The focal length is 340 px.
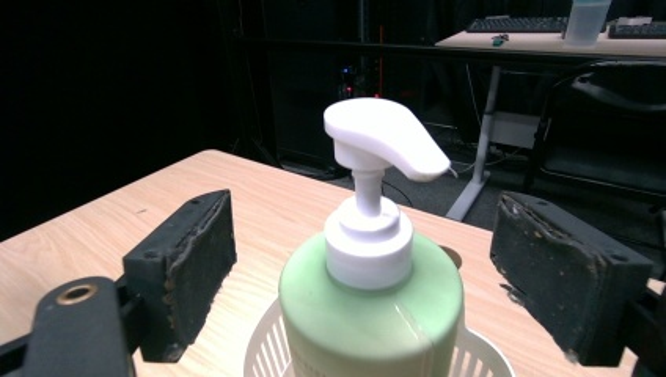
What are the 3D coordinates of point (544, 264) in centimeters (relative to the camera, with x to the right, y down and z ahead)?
(4.8, 1.8, 7.8)

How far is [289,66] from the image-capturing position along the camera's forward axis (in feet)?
5.107

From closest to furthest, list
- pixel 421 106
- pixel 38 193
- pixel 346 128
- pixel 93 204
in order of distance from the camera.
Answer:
pixel 346 128 → pixel 93 204 → pixel 38 193 → pixel 421 106

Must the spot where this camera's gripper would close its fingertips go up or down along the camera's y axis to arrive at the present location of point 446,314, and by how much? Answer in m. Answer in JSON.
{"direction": "down", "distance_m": 0.041}

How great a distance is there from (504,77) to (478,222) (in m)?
0.813

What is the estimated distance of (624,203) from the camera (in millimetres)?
1495

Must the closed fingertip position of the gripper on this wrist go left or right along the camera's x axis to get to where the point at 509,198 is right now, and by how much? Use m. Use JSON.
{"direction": "right", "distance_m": 0.038}

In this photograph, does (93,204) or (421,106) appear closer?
(93,204)

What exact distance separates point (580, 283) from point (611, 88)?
110.6 centimetres

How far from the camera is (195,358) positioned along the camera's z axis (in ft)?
1.047

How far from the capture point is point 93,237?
0.493 metres

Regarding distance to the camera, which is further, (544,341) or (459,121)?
(459,121)

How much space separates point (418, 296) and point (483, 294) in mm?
275

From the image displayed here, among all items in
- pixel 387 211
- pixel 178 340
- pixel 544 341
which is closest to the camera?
pixel 178 340

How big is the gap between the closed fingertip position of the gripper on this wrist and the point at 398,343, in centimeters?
5.0

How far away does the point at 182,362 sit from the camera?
317 mm

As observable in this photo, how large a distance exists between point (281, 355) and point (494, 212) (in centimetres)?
147.4

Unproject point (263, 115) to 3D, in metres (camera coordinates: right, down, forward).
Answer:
(-0.336, -0.354, 1.660)

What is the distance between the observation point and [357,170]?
0.375ft

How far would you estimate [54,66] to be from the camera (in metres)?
1.075

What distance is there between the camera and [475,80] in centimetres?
183.1

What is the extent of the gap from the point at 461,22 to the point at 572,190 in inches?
39.66

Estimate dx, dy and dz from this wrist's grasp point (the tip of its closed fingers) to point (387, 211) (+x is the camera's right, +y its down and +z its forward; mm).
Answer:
(12, 2, 15)

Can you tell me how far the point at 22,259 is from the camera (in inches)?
18.12

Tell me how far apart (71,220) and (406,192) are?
146.5cm

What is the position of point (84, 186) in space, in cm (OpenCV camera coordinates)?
(-91.1, -0.8, 124.3)
